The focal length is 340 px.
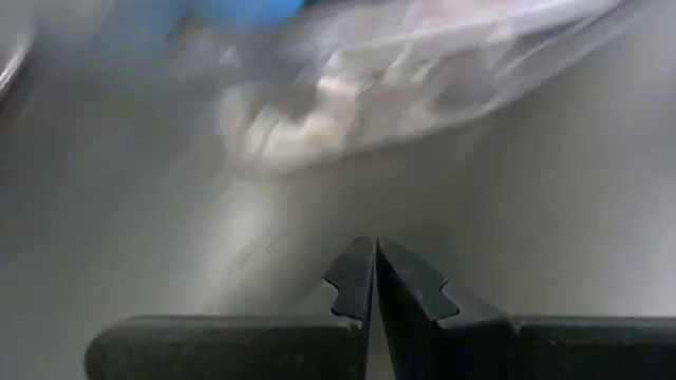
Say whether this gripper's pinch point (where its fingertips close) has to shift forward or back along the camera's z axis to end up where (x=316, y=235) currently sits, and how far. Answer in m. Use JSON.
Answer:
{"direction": "forward", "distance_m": 0.039}

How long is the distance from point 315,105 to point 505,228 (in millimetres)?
107

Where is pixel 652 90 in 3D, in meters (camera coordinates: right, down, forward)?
(0.161, -0.054, 0.176)

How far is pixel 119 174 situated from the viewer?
0.152m

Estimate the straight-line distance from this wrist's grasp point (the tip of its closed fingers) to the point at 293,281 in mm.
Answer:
58

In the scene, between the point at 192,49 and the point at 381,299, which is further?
the point at 192,49

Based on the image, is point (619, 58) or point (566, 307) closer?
point (566, 307)

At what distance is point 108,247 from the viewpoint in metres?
0.146

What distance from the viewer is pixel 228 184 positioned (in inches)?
5.95

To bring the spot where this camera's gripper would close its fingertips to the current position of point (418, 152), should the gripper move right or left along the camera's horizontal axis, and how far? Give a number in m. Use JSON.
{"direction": "right", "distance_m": 0.026}

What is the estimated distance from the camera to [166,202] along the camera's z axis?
0.490 ft

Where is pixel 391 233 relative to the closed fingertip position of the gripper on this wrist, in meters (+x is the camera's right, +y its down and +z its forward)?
(0.012, -0.001, 0.041)

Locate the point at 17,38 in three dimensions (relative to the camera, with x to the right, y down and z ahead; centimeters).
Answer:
(-16.0, -7.6, 16.8)

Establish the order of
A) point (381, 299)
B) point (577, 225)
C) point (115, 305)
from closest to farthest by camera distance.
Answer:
point (381, 299) → point (115, 305) → point (577, 225)

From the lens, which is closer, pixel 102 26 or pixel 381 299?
pixel 381 299

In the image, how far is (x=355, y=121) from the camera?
160mm

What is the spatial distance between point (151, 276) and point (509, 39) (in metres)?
0.206

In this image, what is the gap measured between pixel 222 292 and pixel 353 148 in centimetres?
8.7

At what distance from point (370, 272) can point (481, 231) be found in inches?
3.88

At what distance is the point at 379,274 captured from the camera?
9.2cm

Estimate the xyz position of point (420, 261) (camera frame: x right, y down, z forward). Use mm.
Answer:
(19, 17, 84)

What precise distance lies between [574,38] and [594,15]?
0.066 ft

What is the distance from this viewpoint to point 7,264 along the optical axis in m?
0.145

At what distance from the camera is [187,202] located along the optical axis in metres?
0.149

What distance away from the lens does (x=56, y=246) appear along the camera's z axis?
0.479 ft

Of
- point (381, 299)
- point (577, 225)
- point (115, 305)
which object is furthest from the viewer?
point (577, 225)

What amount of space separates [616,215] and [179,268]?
0.668 feet
